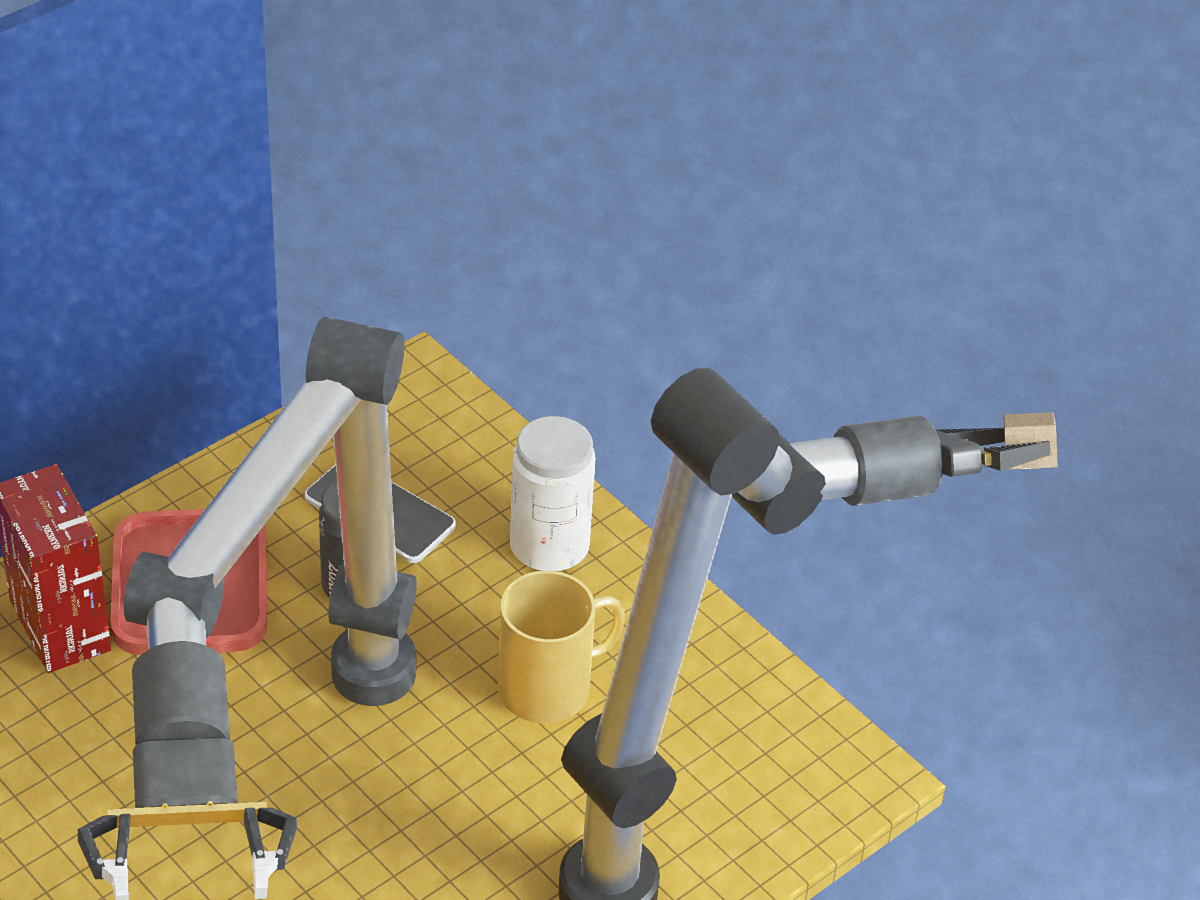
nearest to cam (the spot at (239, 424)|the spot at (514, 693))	The spot at (514, 693).
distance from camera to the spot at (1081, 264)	3.96 metres.
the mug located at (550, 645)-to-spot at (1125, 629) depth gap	1.02 metres.
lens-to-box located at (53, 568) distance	2.46 metres.
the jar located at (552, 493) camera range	2.58 metres.
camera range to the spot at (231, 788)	2.13 metres.
